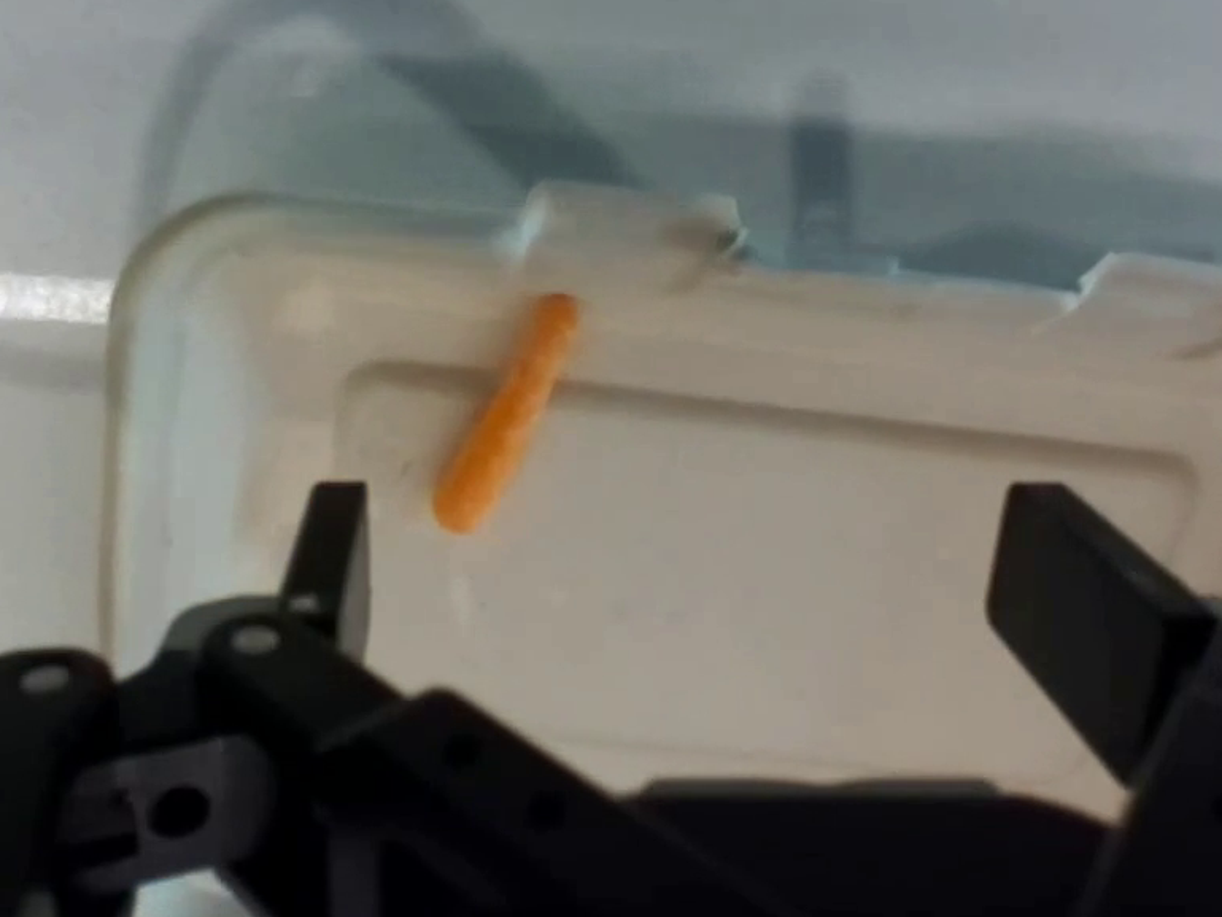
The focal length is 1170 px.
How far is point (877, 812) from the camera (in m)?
0.10
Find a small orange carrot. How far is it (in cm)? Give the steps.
Pixel: (482, 469)
Edges: (448, 529), (574, 298)
Size in pixels = √((574 - 448)² + (529 - 298)²) = 263 px
Actual size ≈ 4.7 cm
Distance = focal length · actual size / size in pixels = 1170 · 4.7 / 263 = 20.9 cm
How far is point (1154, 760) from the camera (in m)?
0.09
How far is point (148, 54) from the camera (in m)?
0.18
